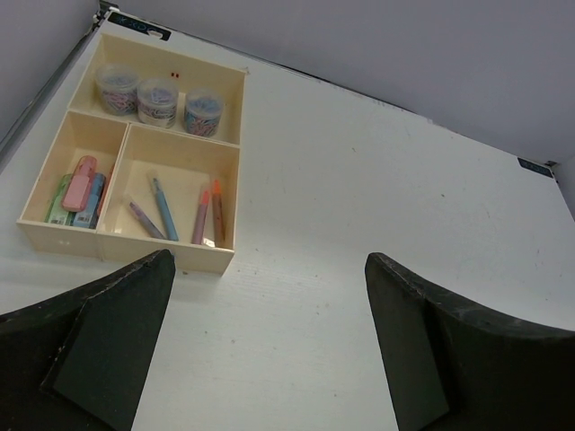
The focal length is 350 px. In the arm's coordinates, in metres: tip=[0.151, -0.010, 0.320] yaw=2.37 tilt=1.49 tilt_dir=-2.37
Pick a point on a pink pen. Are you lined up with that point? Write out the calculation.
Pink pen: at (75, 201)
Going straight down, the gripper lands at: (178, 379)
Gap right in the picture ~ -0.158 m
Gap up in the picture ~ 0.184 m
Picture right, in the arm's axes = (cos(yaw), sin(yaw)) = (cos(2.37), sin(2.37)) = (-0.717, 0.697)
Picture up, in the arm's axes = (-sin(yaw), cos(yaw)) = (-0.697, -0.717)
Move = gap right * picture right + gap up * picture up = -0.158 * (-0.717, 0.697) + 0.184 * (-0.697, -0.717) = (-0.015, -0.242) m
New position = tip + move = (0.151, -0.010) + (-0.015, -0.242) = (0.136, -0.252) m
Length of the move = sqrt((-0.015)**2 + (-0.242)**2) = 0.242 m
Lined up (within 0.02 m)? 0.242 >= 0.02, so no
